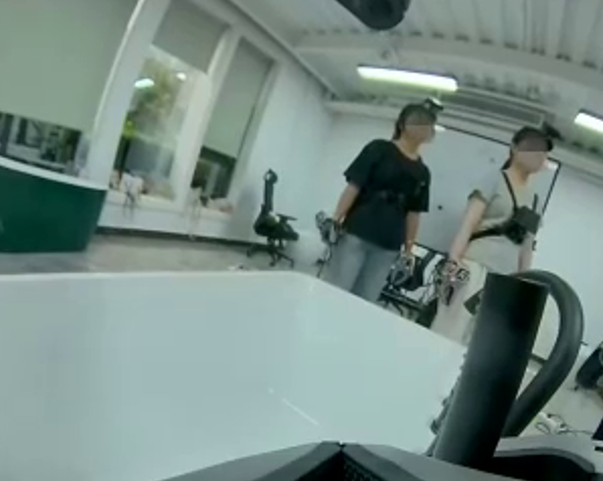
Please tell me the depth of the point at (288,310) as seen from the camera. about 1.04 metres
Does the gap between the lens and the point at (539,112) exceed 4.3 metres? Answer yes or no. no
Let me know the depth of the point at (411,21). about 2.59 metres
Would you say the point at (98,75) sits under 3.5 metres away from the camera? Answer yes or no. yes
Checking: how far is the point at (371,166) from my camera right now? about 1.50 metres
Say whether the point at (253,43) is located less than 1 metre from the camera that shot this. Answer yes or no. no
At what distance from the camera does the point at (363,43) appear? about 3.07 metres
